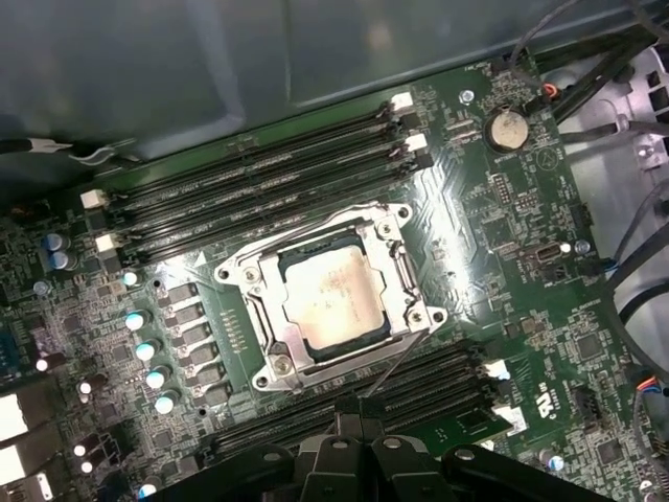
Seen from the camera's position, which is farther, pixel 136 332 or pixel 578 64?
pixel 578 64

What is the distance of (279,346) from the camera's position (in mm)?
204

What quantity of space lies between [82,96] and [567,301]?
24.1cm

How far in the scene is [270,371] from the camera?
204mm

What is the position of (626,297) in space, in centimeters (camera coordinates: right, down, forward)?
(17.0, 2.4, 23.8)

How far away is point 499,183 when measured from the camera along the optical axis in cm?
21.9

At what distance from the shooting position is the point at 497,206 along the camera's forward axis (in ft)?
0.720

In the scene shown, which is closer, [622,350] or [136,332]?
[136,332]

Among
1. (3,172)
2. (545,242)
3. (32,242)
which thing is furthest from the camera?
(545,242)

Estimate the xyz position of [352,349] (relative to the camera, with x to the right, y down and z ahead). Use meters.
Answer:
(0.009, 0.046, 0.205)

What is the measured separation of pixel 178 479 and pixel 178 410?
0.034 meters

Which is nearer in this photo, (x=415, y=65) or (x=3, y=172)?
(x=3, y=172)

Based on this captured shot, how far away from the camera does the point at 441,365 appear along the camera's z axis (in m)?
0.213

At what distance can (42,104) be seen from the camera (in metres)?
0.134

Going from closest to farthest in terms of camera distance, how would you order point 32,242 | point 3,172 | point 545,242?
point 3,172, point 32,242, point 545,242

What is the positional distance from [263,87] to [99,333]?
0.139m

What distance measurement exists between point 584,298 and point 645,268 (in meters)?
0.054

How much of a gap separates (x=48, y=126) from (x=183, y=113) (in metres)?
0.050

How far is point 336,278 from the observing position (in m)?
0.202

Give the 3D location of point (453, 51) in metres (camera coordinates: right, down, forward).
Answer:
(0.058, -0.100, 0.201)

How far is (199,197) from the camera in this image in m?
0.204

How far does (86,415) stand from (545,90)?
10.84 inches

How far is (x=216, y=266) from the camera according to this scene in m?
0.205
